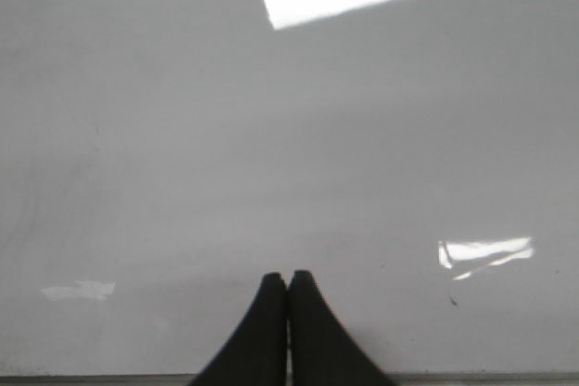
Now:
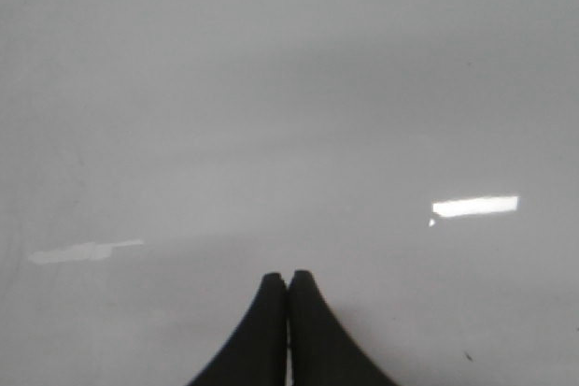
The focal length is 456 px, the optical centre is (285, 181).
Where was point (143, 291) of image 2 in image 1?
[148, 247]
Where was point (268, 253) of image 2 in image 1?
[265, 209]
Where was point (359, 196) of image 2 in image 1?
[350, 153]
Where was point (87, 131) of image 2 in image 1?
[104, 100]
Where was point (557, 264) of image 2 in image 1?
[534, 211]
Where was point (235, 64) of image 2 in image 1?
[240, 36]
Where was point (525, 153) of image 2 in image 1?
[502, 109]
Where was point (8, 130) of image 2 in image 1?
[33, 100]
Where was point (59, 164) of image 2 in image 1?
[77, 131]
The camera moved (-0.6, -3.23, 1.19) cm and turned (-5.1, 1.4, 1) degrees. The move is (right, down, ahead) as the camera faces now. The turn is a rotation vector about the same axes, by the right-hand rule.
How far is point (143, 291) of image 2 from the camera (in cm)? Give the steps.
Same point in image 1: (148, 247)
Lens distortion: small
Corrected for the turn = (148, 247) rotated by (5.1, -1.4, -1) degrees = (138, 209)
Parallax in y = 209 - 291 = -82 px
Pixels from centre = 209 - 181 = 28 px
Depth = (focal length · move down - pixels from centre · move ahead) / parallax = (456 · (-3.23) - 28 · 1.19) / (-82) = (-1472.88 - 33.32) / (-82) = -1506.2 / (-82) = 18.4 cm
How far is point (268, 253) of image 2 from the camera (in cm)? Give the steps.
Same point in image 1: (265, 209)
Lens distortion: small
Corrected for the turn = (265, 209) rotated by (5.1, -1.4, -1) degrees = (254, 169)
Parallax in y = 169 - 253 = -84 px
Pixels from centre = 169 - 181 = -12 px
Depth = (focal length · move down - pixels from centre · move ahead) / parallax = (456 · (-3.23) - (-12) · 1.19) / (-84) = (-1472.88 - (-14.28)) / (-84) = -1458.6 / (-84) = 17.4 cm
